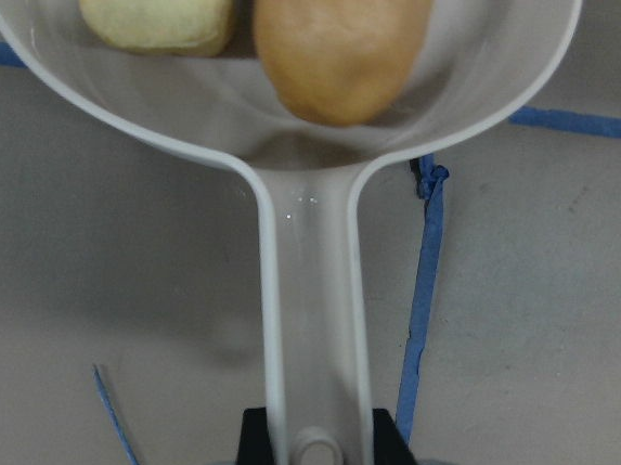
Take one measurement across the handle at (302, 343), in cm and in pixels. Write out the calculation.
Real span ≈ 2.9 cm
Opposite edges: (266, 343), (365, 343)
Span in the image = 365 - 266 = 99 px
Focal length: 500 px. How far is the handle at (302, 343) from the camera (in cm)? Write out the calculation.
Distance from the camera = focal length * real span / span in the image = 500 * 2.9 / 99 = 14.6 cm
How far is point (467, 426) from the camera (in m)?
0.275
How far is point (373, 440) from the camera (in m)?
0.142
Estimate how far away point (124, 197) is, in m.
0.240
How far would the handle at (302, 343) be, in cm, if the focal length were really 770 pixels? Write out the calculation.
Distance from the camera = focal length * real span / span in the image = 770 * 2.9 / 99 = 22.6 cm
